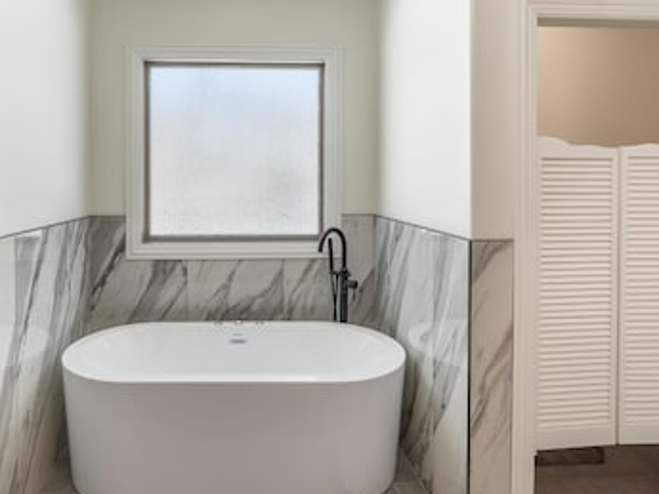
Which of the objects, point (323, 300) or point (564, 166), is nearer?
point (564, 166)

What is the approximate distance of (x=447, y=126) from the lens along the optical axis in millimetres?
2396

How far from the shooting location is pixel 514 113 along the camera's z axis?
2202 millimetres

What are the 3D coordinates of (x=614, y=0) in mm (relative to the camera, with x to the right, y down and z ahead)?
(1018, -911, 2247)

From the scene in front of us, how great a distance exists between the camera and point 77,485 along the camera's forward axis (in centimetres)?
247

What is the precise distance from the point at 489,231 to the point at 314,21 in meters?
1.83

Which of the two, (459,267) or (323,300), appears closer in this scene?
(459,267)

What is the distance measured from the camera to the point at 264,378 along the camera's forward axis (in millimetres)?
2370

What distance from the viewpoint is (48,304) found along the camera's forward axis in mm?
2490

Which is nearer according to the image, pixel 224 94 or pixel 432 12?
pixel 432 12

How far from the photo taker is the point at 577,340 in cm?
246

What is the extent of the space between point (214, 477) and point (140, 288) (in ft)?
4.13

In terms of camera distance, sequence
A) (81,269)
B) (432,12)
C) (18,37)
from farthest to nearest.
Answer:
1. (81,269)
2. (432,12)
3. (18,37)

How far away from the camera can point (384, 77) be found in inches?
130

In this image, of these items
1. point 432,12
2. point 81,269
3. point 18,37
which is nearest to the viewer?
point 18,37

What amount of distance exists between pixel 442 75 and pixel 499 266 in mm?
806

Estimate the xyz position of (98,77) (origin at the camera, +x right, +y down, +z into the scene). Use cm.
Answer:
(-136, -100, 313)

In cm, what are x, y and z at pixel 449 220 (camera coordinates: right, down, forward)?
(46, -12, 243)

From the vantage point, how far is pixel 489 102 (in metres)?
2.18

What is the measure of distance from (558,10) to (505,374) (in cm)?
134

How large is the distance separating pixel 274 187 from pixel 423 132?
1126 millimetres

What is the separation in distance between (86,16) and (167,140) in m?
0.85

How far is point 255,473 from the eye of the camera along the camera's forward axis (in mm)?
2456
